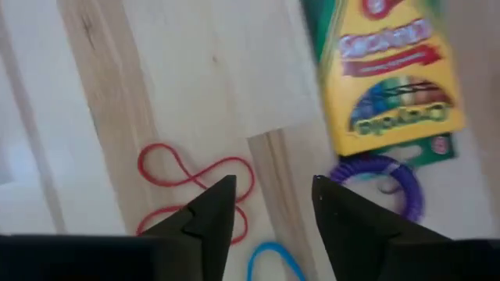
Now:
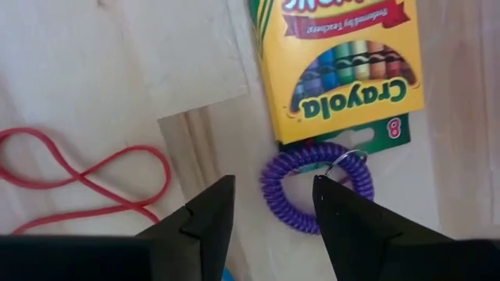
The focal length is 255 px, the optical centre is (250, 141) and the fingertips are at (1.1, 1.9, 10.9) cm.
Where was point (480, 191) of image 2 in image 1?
out of view
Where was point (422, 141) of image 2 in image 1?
[468, 157]
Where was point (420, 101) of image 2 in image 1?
[460, 122]
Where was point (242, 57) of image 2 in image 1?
[310, 93]
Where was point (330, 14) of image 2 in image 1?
[376, 58]
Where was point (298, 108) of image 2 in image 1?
[354, 128]
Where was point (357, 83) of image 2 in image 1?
[402, 108]
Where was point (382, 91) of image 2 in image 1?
[424, 114]
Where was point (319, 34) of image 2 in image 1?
[369, 73]
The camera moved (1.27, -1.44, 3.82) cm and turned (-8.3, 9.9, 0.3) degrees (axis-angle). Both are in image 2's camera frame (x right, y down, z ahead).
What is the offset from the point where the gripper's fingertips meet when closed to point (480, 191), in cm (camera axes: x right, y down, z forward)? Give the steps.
In image 1: out of view, so can't triangulate
Estimated depth ≈ 14.4 cm
Right of the camera ≈ 13.2 cm
Down from the camera ≈ 2.9 cm
From the fingertips = (right, down, depth) − fingertips = (13.2, 2.9, 14.4) − (1.1, 1.9, 10.9) = (12.1, 1.0, 3.5) cm
Between the fingers? no
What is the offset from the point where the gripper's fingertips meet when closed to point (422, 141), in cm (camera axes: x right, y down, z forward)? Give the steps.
In image 1: (468, 157)
Lens distortion: small
Without the rotation = (468, 157) rotated by (8.3, -9.9, -0.3) degrees = (401, 119)
Disparity in y = 119 − 141 = -22 px
Pixels from centre = 119 − 141 = -22 px
Depth = (focal length × move down − pixels from centre × move ahead) ÷ disparity = (255 × (-1.44) − (-22) × 3.82) ÷ (-22) = (-367.2 − (-84.04)) ÷ (-22) = -283.16 ÷ (-22) = 12.9 cm
Right of the camera = (x − centre x) × depth ÷ focal length = (422 − 250) × 12.9 ÷ 255 = 8.7 cm
Down from the camera = (y − centre y) × depth ÷ focal length = (141 − 141) × 12.9 ÷ 255 = 0.0 cm
From the fingertips = (right, down, depth) − fingertips = (8.7, 0.0, 12.9) − (1.1, 1.9, 10.9) = (7.6, -1.9, 2.0) cm
Between the fingers? no
